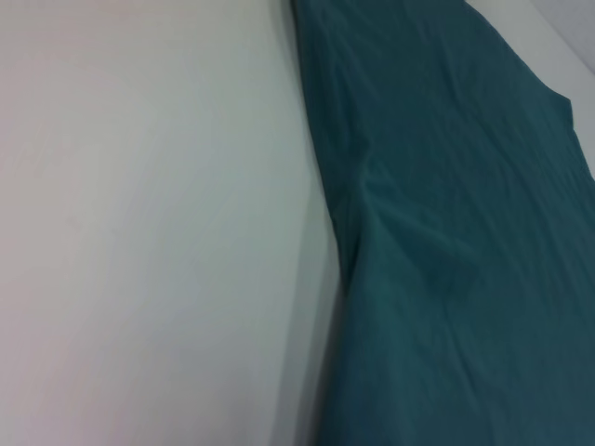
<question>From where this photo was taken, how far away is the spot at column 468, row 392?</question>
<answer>~310 millimeters</answer>
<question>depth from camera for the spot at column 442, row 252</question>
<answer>~353 millimeters</answer>
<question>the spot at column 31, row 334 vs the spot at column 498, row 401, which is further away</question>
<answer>the spot at column 498, row 401</answer>
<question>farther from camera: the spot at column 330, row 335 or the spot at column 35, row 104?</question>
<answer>the spot at column 330, row 335</answer>
